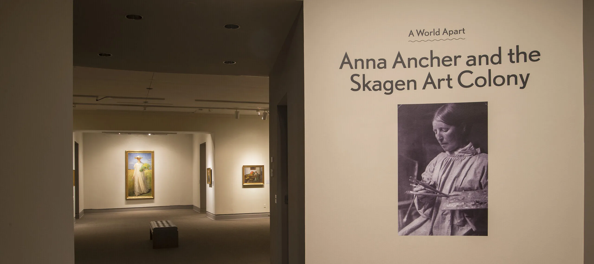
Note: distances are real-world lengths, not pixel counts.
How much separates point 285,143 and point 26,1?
4377 mm

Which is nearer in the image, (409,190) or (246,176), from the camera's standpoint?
(409,190)

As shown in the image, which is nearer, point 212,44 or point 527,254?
point 527,254

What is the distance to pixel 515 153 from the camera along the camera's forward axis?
3.56m

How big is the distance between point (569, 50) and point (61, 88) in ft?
12.0

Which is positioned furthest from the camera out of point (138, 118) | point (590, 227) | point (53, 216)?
point (138, 118)

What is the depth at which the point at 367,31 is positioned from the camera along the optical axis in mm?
3703

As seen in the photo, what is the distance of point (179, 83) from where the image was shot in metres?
10.0

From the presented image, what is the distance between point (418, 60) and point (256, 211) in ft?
44.2

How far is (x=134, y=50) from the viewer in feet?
19.1

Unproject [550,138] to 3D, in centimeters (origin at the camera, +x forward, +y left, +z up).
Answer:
(355, -200, -5)

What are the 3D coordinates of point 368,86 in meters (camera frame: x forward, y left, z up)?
(3.67, -0.58, 0.37)

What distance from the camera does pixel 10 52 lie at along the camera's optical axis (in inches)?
81.7

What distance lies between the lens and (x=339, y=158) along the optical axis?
144 inches

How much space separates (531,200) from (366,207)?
1.29m

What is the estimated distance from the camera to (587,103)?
349 centimetres

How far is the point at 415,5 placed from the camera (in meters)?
3.69

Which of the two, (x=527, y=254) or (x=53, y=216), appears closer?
(x=53, y=216)

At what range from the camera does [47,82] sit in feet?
7.82

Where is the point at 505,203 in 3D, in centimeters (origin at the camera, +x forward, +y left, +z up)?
(356, -164, -56)

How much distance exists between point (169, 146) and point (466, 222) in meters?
18.2

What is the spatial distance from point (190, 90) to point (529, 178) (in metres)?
8.70

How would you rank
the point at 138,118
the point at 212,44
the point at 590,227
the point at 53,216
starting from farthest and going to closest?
the point at 138,118 > the point at 212,44 > the point at 590,227 > the point at 53,216
